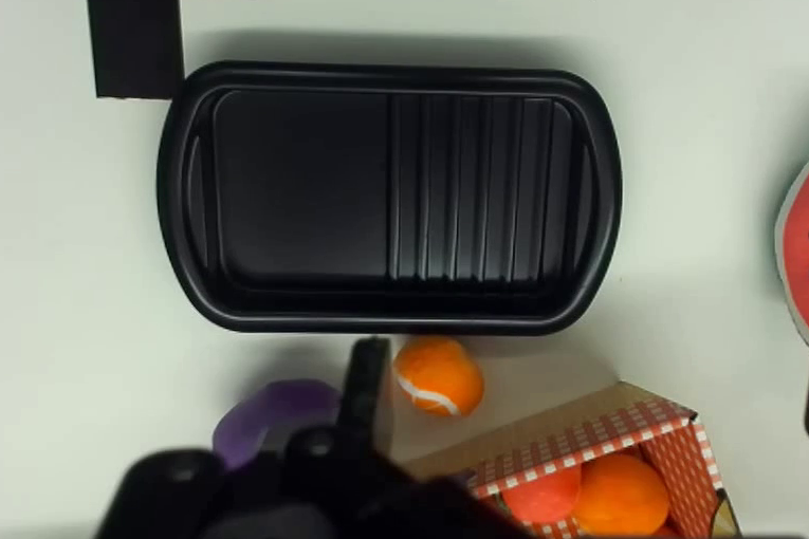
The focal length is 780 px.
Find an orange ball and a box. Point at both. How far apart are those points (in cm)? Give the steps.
Orange ball: at (625, 495), depth ≈ 46.6 cm
Box: at (620, 419), depth ≈ 43.4 cm
Offset across the image ≈ 5.3 cm
Depth offset = 46.6 - 43.4 = 3.2 cm
Total distance = sqrt(offset across the image^2 + depth offset^2) = sqrt(5.3^2 + 3.2^2) = 6.2 cm
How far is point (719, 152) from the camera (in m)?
0.46
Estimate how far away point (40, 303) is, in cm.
47.1
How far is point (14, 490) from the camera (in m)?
0.51
